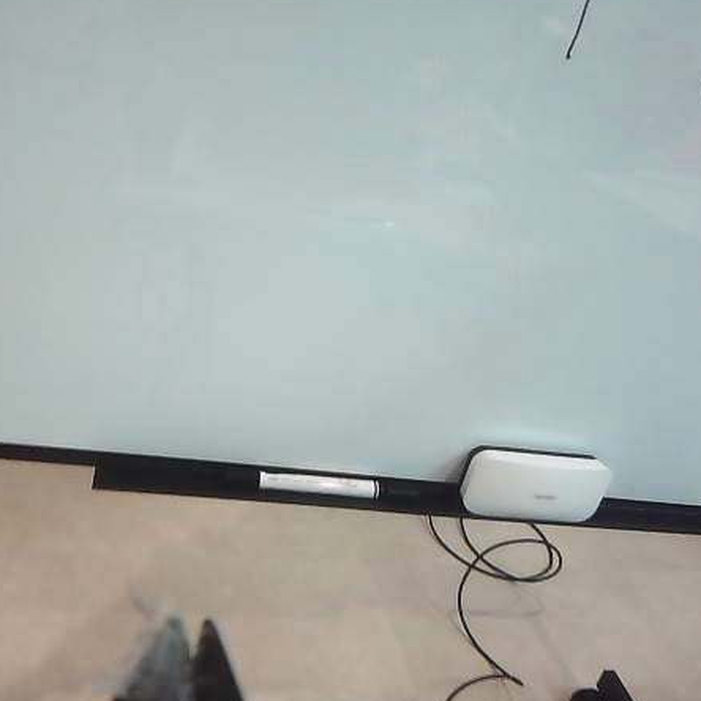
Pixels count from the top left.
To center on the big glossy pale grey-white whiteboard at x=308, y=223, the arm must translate right.
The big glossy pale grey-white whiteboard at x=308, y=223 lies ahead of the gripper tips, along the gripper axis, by 0.436 meters.
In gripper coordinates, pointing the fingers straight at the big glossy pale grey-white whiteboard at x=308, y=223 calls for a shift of 0.043 meters right and 0.086 meters down.
